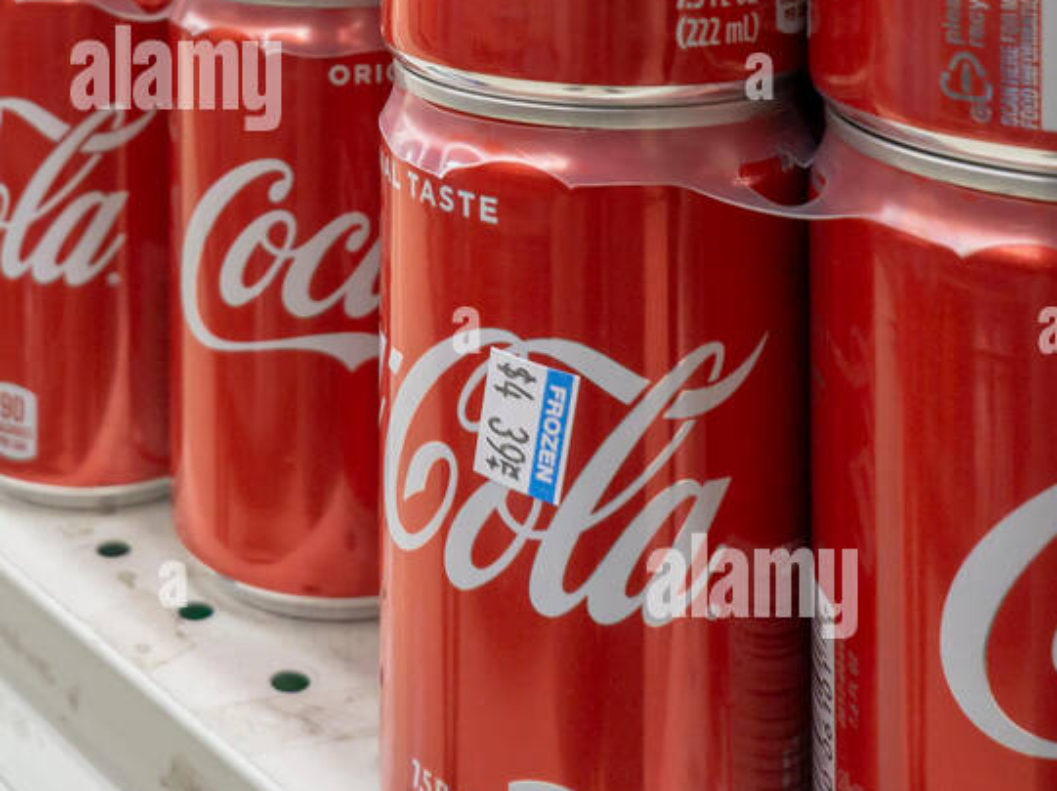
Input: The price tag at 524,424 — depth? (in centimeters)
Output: 48.1 cm
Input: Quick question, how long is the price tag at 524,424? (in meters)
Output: 0.023 m
